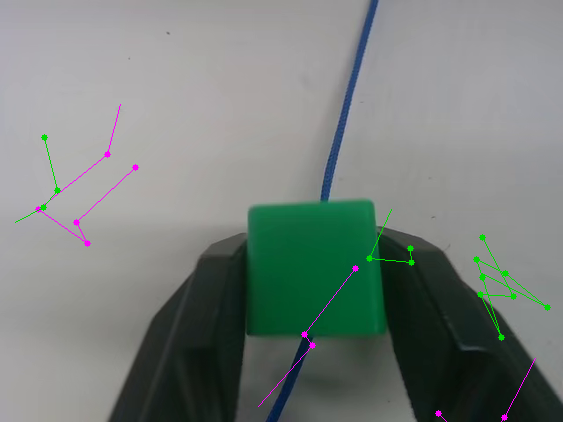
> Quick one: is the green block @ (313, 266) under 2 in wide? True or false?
True
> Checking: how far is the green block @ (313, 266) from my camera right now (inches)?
That's 3.0 in.
